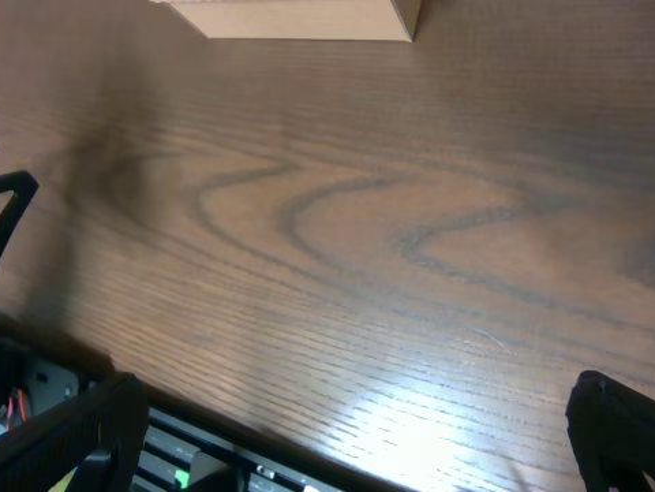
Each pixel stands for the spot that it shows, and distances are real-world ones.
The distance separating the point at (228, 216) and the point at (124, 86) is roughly 186 mm.
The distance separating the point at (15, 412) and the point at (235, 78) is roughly 340 mm.
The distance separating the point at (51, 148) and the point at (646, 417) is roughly 537 mm.
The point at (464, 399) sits 272 mm from the camera.
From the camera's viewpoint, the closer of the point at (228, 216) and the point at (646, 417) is the point at (646, 417).
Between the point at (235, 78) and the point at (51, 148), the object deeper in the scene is the point at (51, 148).
